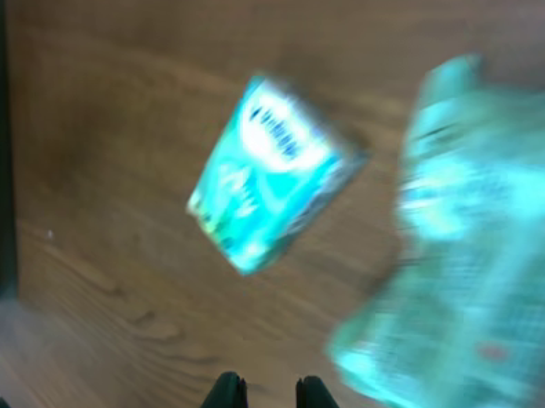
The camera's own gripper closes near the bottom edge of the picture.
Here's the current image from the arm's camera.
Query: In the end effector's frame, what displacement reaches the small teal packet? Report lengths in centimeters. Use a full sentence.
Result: The move is 0.1 cm left, 2.3 cm up and 10.0 cm forward.
